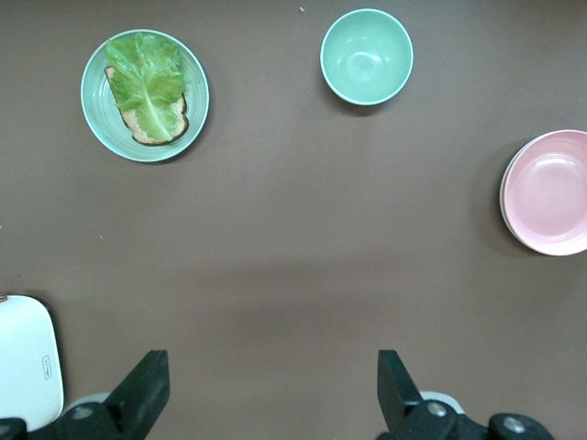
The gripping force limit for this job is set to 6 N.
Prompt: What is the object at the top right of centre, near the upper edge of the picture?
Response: It is an empty mint-green bowl.

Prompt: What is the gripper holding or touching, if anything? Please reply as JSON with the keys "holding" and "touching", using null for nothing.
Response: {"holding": null, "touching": null}

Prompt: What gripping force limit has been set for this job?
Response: The gripping force limit is 6 N.

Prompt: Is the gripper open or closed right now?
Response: It is open.

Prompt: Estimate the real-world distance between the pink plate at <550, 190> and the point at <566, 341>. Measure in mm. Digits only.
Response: 264

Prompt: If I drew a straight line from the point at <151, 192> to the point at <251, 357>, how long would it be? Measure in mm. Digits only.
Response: 326

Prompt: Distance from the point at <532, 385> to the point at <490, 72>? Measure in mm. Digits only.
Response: 534

